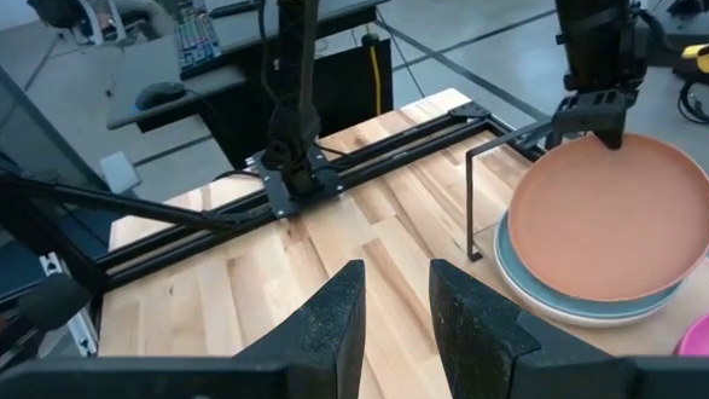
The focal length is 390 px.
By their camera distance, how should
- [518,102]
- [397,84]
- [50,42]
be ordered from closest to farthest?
[518,102] → [397,84] → [50,42]

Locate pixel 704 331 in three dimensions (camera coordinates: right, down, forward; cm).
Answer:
(29.7, 11.2, 31.9)

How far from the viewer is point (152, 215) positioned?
0.59m

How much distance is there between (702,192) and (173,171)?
108.13 inches

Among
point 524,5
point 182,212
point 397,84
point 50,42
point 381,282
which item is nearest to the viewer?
point 381,282

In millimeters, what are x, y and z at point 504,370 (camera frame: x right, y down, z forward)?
(24, 27, 61)

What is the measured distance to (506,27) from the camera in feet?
11.05

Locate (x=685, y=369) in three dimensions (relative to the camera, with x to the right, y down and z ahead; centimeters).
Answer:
(3.0, 1.5, 3.4)

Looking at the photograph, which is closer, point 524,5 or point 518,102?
point 518,102

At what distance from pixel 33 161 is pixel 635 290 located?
173.4 cm

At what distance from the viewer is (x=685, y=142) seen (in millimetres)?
1866

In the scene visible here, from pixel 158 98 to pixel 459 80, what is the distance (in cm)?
230.2

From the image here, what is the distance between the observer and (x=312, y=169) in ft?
2.25

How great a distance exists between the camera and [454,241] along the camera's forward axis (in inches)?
22.45

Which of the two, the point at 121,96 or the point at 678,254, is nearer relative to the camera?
the point at 678,254

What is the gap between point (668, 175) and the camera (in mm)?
385

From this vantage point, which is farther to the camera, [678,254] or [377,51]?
[377,51]

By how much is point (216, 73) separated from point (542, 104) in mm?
2032

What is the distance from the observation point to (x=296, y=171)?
65.5 centimetres

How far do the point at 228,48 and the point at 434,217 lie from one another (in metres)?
0.72

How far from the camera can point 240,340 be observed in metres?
0.52

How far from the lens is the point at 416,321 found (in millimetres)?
488

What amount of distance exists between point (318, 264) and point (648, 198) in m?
0.42
